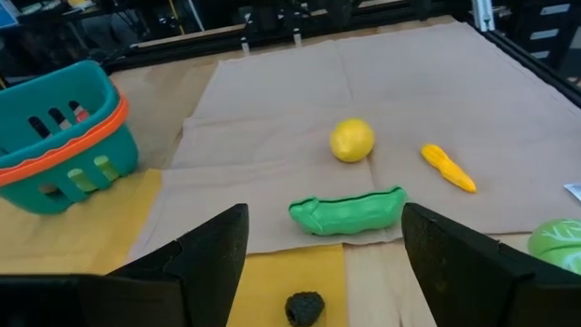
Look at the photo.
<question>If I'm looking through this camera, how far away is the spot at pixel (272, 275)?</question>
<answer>23.3 centimeters</answer>
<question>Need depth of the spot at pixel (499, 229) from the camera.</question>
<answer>22.7 centimeters</answer>
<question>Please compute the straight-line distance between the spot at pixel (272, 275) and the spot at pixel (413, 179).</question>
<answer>15.6 centimeters</answer>
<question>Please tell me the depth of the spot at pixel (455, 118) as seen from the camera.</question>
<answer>33.5 centimeters</answer>
